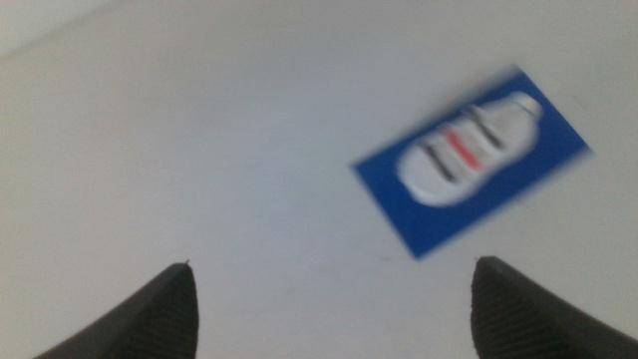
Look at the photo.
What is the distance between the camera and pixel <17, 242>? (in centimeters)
39.0 cm
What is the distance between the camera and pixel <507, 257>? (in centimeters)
35.2 cm
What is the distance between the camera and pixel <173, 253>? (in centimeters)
38.1 cm
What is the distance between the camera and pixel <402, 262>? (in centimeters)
36.3 cm
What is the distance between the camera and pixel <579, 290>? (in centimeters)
33.9 cm
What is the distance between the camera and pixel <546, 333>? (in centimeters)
8.3 cm
